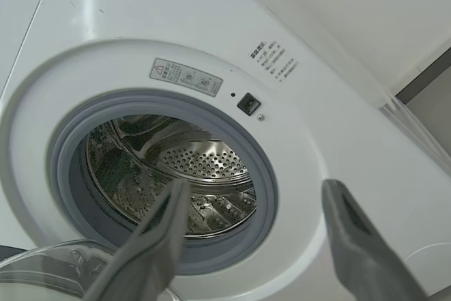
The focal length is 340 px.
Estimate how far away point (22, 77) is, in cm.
40.2
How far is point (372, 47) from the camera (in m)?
0.921
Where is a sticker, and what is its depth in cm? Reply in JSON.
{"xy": [174, 73], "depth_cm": 40.4}
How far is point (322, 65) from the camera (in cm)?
36.9
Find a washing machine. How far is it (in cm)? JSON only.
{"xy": [110, 78], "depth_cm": 41.1}
